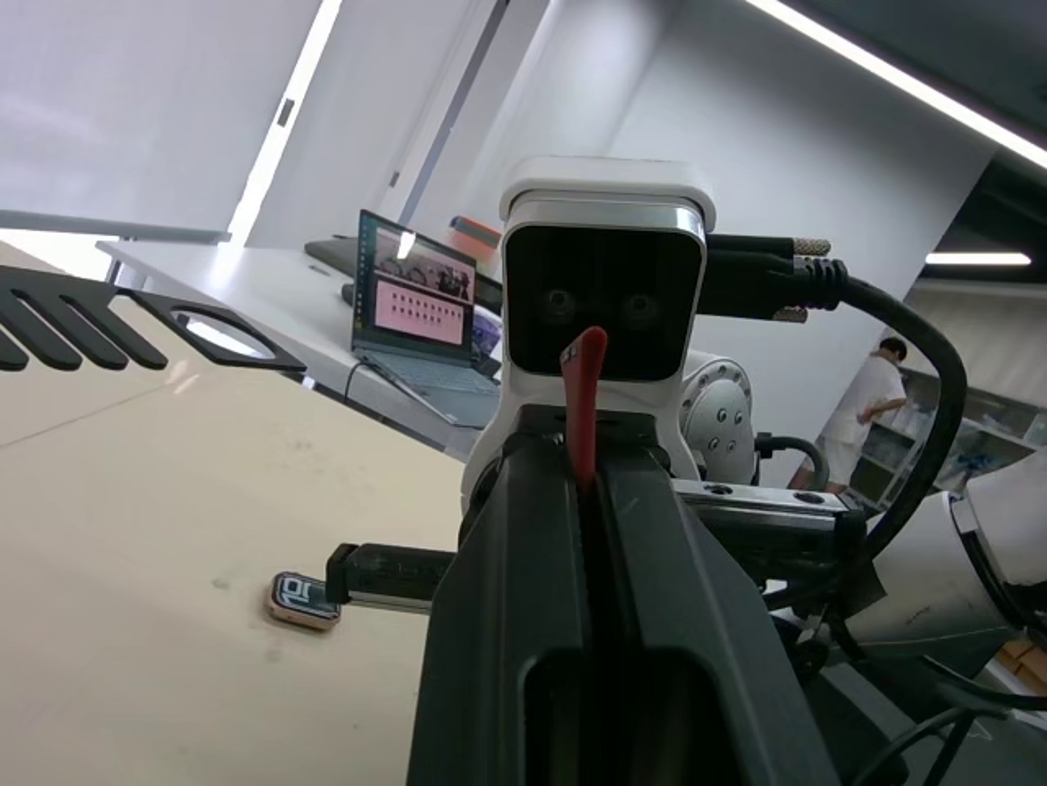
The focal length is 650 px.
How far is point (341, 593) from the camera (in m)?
0.173
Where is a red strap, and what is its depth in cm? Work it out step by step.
Pixel: (583, 359)
Endpoints: (572, 471), (586, 329)
Span in the image = √((586 − 572)² + (471 − 329)²) = 143 px
Actual span ≈ 1.8 cm
Distance = focal length × actual span ÷ span in the image = 650 × 1.8 ÷ 143 = 8.2 cm
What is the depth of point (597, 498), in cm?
7.5
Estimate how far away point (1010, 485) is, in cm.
25.7
